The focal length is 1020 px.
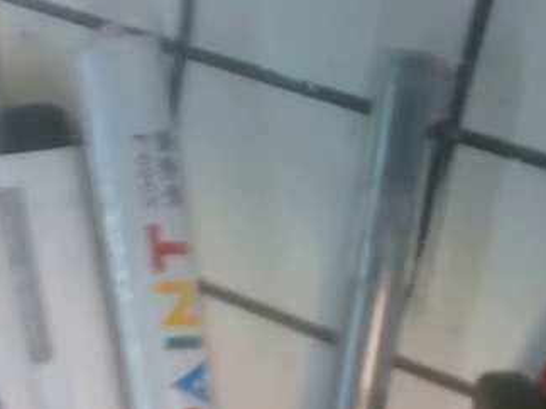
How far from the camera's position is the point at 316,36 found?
0.553 feet

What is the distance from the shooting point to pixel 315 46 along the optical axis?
0.17 meters

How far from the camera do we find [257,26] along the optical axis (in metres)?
0.17

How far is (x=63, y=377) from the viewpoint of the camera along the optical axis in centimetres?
18.4

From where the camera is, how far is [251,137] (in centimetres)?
17.7

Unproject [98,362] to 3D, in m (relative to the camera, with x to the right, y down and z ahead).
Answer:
(-0.032, 0.029, 0.185)

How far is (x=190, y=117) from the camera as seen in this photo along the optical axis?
18.1cm

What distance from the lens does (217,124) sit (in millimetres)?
179

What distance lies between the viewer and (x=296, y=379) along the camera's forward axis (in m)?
0.18

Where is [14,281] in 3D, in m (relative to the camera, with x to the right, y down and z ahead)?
(-0.047, 0.014, 0.187)

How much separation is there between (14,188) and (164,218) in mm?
28

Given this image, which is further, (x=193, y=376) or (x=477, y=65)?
(x=193, y=376)

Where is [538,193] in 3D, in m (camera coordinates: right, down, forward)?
(0.041, -0.002, 0.160)

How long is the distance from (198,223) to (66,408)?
0.136 feet

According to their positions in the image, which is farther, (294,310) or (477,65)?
(294,310)

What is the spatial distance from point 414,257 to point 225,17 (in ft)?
0.17

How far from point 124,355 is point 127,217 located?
2.6 centimetres

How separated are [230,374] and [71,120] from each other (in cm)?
5.5

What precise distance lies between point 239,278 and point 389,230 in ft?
0.11

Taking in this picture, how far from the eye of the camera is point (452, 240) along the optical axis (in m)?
0.17
